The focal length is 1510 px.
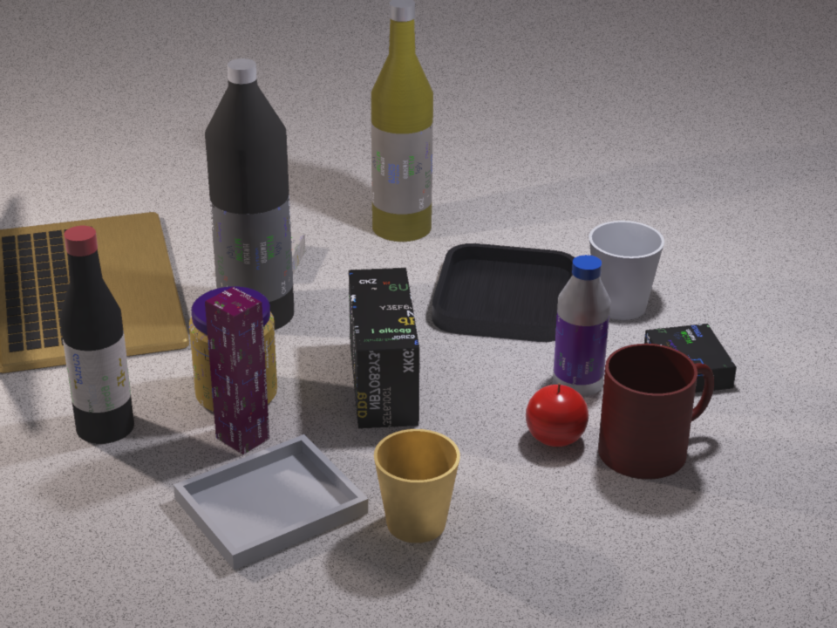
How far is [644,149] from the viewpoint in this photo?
2.125 metres

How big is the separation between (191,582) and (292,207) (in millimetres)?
714

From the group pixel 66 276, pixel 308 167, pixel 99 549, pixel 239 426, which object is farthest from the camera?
pixel 308 167

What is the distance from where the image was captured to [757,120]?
220.7 cm

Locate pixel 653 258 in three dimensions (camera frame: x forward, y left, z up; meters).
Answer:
(1.706, -0.265, 0.063)

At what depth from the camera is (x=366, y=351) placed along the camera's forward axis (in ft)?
4.988

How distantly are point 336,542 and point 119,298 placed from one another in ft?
1.613

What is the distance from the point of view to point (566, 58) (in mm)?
2394

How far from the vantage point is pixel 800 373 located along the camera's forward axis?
166.3cm

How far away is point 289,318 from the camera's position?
1743 mm

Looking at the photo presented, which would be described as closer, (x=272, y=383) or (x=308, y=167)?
(x=272, y=383)

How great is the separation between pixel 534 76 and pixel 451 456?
105.5 cm

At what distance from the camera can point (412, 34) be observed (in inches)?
70.22

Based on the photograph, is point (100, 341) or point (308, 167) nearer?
point (100, 341)

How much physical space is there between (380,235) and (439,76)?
1.669 ft

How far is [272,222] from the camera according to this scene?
165.6cm

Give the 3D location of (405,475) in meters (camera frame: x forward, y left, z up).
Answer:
(1.451, 0.012, -0.155)
